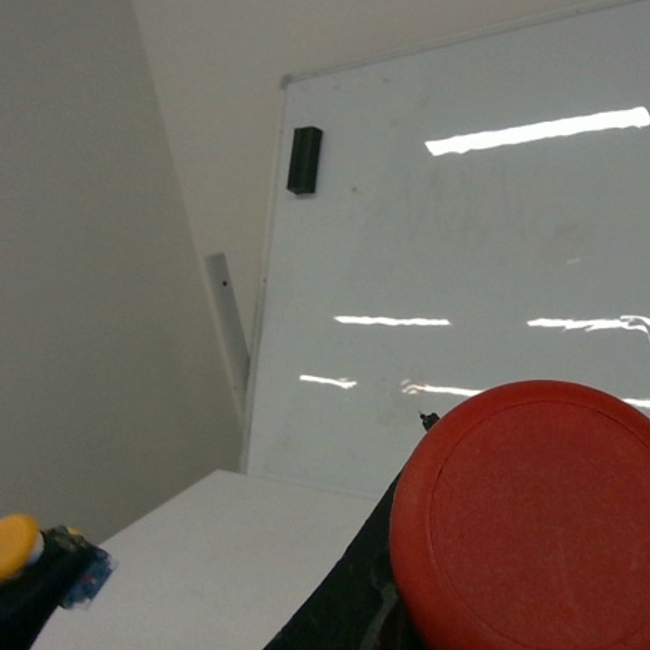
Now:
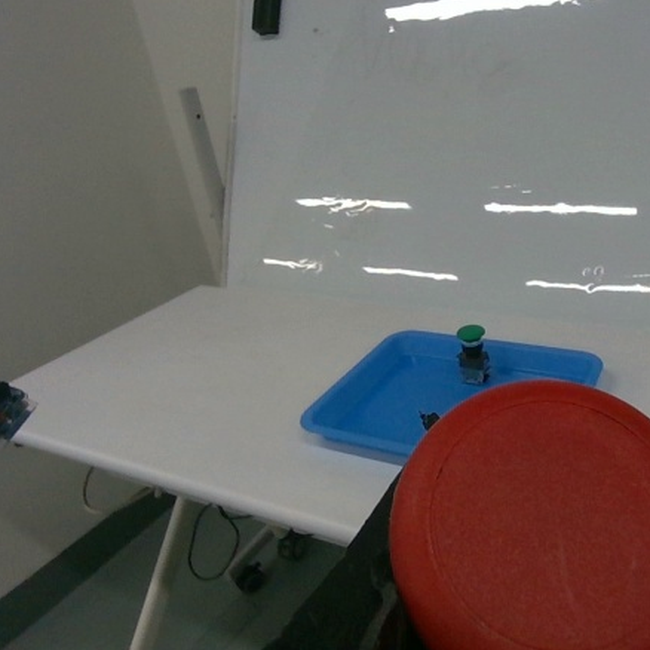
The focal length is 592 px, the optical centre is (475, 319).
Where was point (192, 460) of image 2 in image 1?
out of view
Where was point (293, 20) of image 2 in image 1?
[330, 179]
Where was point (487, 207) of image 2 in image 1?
hidden
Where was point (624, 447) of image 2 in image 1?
on the gripper
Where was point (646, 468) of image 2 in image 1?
on the gripper
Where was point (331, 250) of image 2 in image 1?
[366, 434]
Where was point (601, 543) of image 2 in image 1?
on the gripper
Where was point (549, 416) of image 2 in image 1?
on the gripper
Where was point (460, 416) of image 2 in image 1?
on the gripper
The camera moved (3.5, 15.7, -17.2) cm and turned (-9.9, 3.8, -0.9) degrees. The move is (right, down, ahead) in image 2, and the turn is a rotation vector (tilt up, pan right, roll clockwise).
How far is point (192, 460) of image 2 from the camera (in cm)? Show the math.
Match in image 1: out of view, so can't triangulate
Estimated depth ≈ 73.5 cm
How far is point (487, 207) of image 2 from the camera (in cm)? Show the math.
Match in image 1: hidden, so can't triangulate
Estimated depth ≈ 103.8 cm
